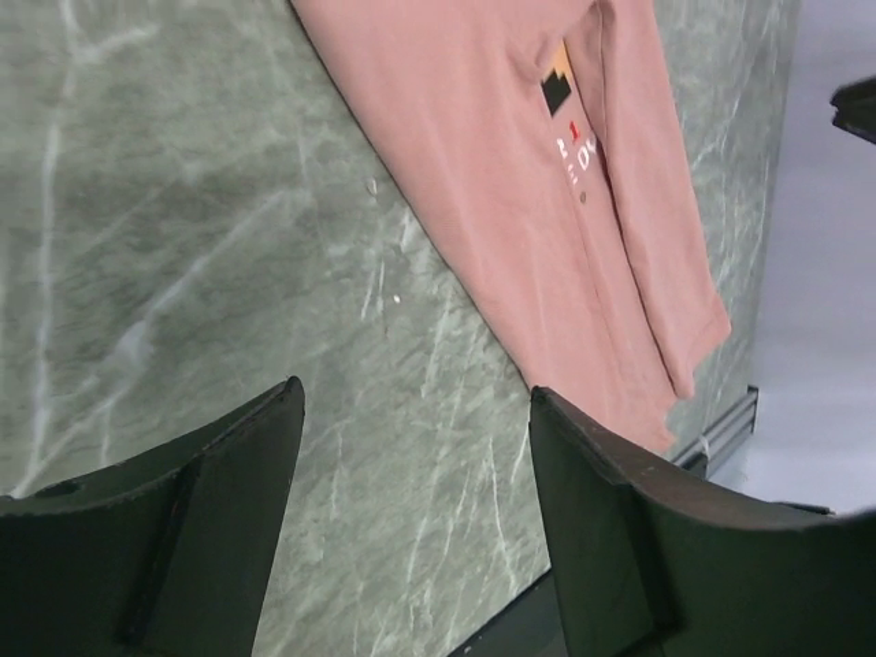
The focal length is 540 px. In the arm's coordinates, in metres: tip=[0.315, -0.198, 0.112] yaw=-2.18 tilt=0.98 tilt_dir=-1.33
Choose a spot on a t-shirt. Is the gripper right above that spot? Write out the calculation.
T-shirt: pixel (520, 179)
Going straight down, the gripper lands at: (250, 337)
Offset right in the image ≈ 0.161 m
Offset up in the image ≈ 0.071 m
Image right, in the arm's axes = (cos(yaw), sin(yaw)) = (cos(-2.18), sin(-2.18)) = (-0.572, -0.820)
Image up, in the arm's axes = (-sin(yaw), cos(yaw)) = (0.820, -0.572)
Move = offset right · image right + offset up · image up = 0.161 · (-0.572, -0.820) + 0.071 · (0.820, -0.572) = (-0.034, -0.173) m
Target = tip + move = (0.315, -0.198) + (-0.034, -0.173) = (0.281, -0.371) m
Length of the move = √((-0.034)² + (-0.173)²) = 0.176 m
Lined up (within 0.02 m)? 0.176 ≥ 0.02, so no
